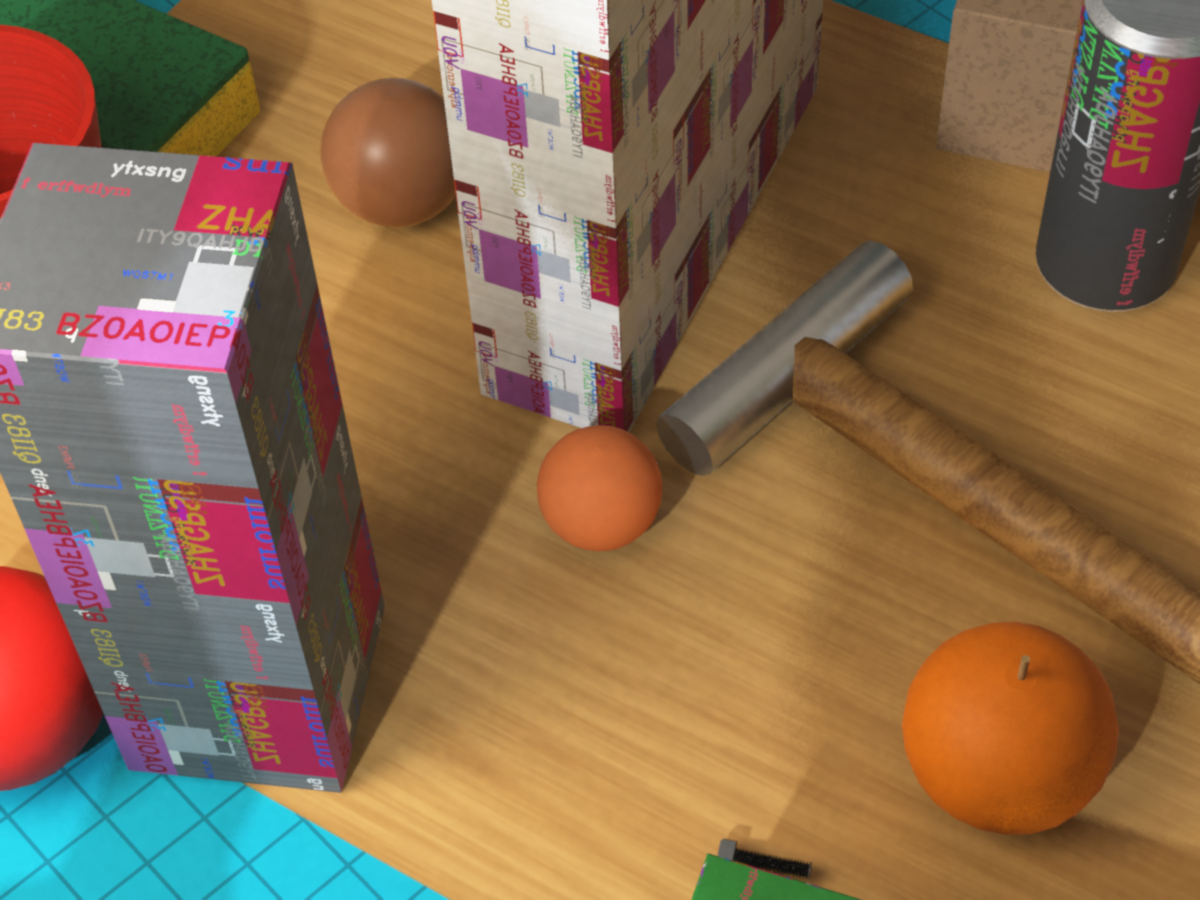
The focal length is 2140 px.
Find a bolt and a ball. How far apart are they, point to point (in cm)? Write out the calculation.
Bolt: pixel (763, 861), depth ~ 65.9 cm
Ball: pixel (599, 488), depth ~ 70.8 cm
Gap across the image ~ 12.5 cm
Depth gap = 70.8 - 65.9 = 4.9 cm
Total distance = sqrt(gap across the image**2 + depth gap**2) = sqrt(12.5**2 + 4.9**2) = 13.4 cm
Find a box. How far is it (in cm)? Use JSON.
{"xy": [187, 459], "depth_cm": 54.8}
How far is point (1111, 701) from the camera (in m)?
0.647
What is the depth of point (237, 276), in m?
0.534
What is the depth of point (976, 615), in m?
0.719
